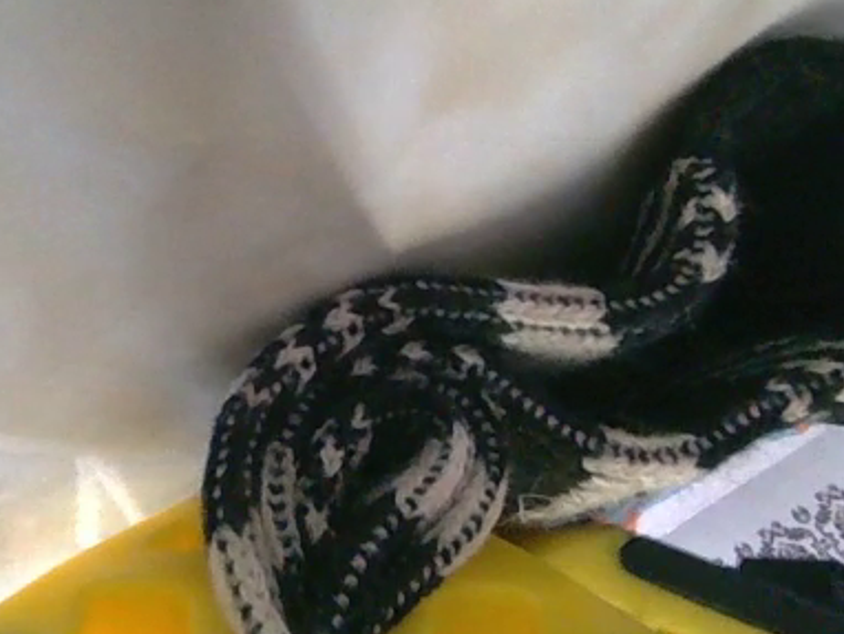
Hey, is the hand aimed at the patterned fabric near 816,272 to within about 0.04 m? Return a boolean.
false
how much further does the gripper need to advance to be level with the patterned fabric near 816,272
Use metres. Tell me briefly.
0.015 m in the pointing direction.
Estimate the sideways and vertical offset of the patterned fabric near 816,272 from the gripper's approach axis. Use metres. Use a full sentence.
The gripper should go 0.056 m to the right and 0.027 m up.
